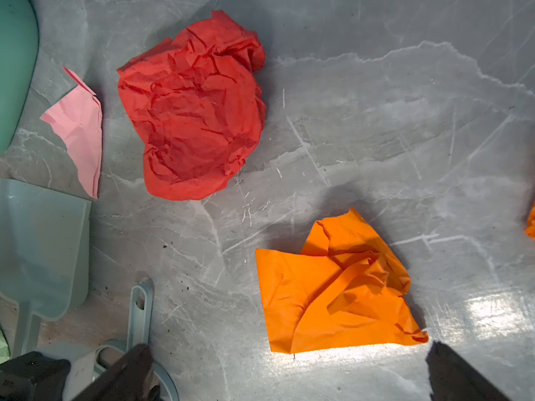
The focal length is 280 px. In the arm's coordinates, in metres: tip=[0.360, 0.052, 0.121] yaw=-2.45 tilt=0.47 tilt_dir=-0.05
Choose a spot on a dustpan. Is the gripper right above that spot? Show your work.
Dustpan: at (41, 241)
Spot straight below the gripper: (337, 258)
Error right in the image ≈ -0.319 m
Error up in the image ≈ -0.024 m (measured parallel to the ground, though from here the point appears above the landing spot)
Image right, in the arm's axes = (cos(yaw), sin(yaw)) = (cos(-2.45), sin(-2.45)) = (-0.770, -0.638)
Image up, in the arm's axes = (-sin(yaw), cos(yaw)) = (0.638, -0.770)
Move = error right × image right + error up × image up = -0.319 × (-0.770, -0.638) + (-0.024) × (0.638, -0.770) = (0.230, 0.222) m
New position = tip + move = (0.360, 0.052) + (0.230, 0.222) = (0.590, 0.274) m
Distance to move = √(0.230² + 0.222²) = 0.320 m
Lined up (within 0.02 m)? 0.320 ≥ 0.02, so no
